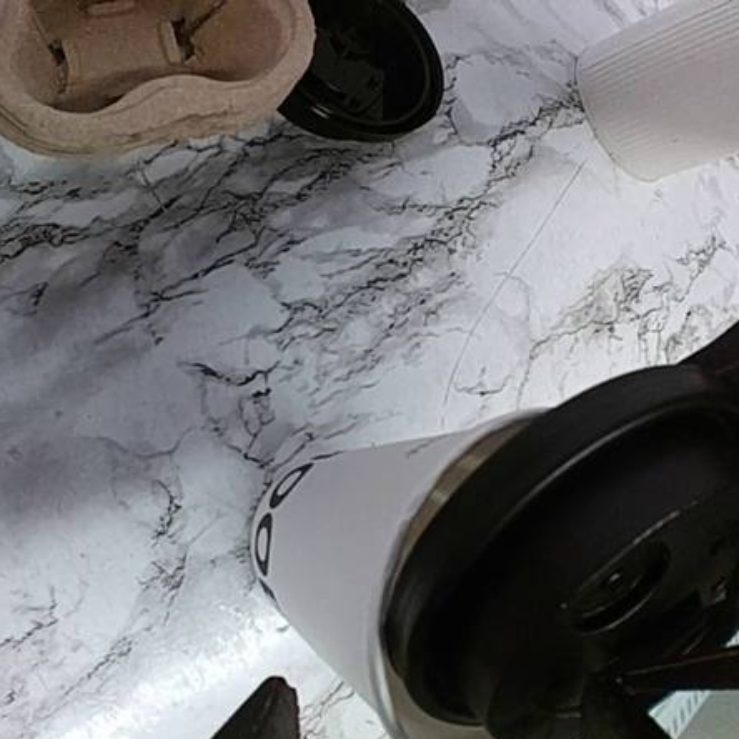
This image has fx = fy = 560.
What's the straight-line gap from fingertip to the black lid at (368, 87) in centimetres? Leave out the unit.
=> 23.1
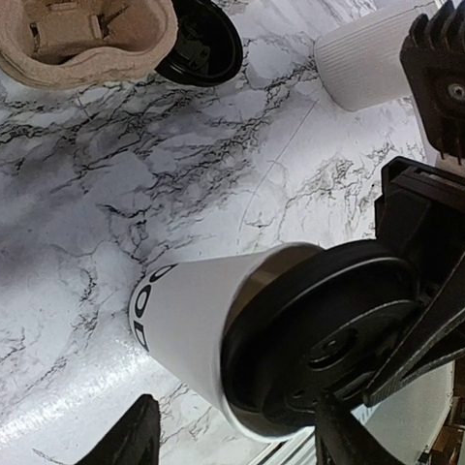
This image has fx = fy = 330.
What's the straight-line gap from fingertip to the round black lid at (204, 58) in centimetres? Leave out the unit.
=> 24.2
